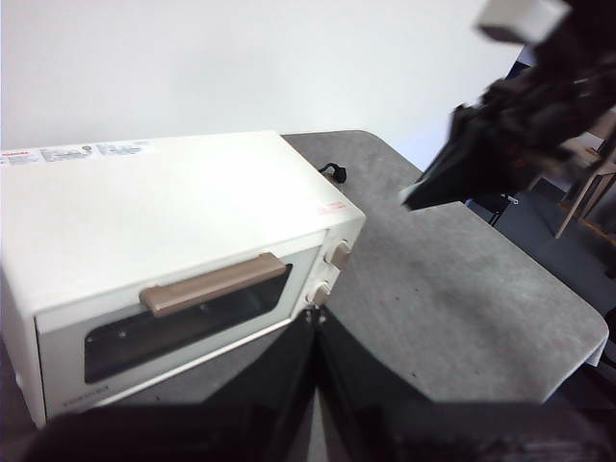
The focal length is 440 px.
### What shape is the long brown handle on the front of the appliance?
It is a long, straight bar with a blocky, roughly rectangular form.

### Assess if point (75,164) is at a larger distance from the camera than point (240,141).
No.

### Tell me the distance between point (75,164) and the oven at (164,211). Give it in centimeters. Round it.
10

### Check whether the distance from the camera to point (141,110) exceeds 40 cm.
Yes.

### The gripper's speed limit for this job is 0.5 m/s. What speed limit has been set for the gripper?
0.5 m/s

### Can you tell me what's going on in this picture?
A white toy-like oven with a brown handle and two knobs sits on a grey table, with dark gripper parts in the foreground and a blurry black robot gripper at the upper right.

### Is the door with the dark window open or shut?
It's shut.

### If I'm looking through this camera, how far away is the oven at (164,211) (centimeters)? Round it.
41

